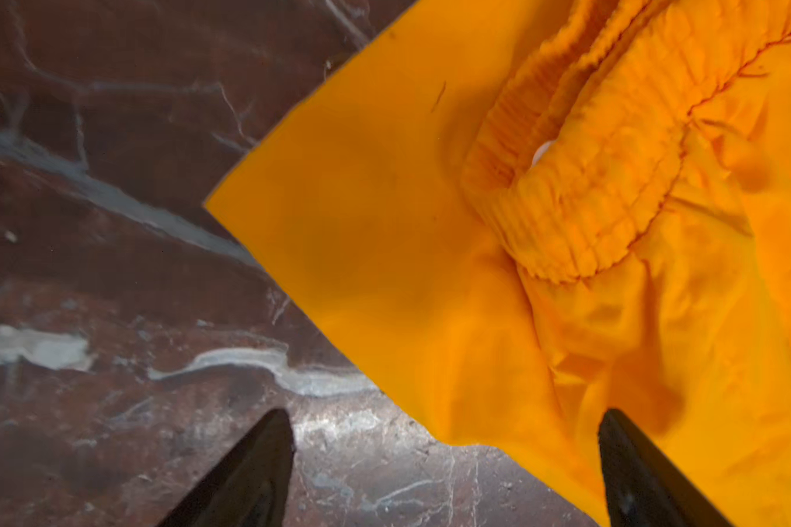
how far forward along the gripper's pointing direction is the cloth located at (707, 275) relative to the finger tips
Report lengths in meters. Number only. 0.052
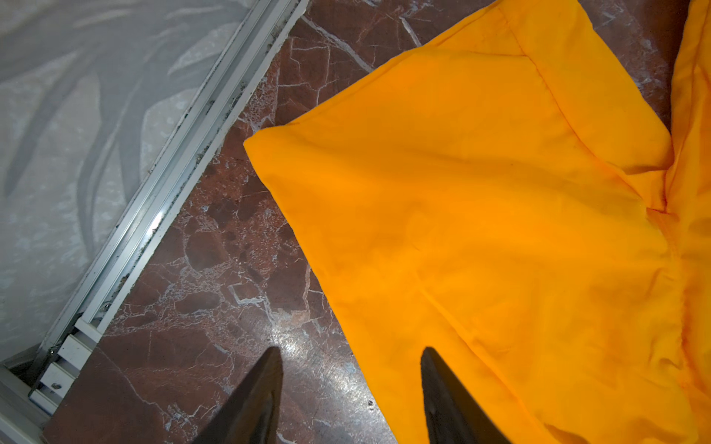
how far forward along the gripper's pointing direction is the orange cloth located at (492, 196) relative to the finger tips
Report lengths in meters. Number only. 0.120
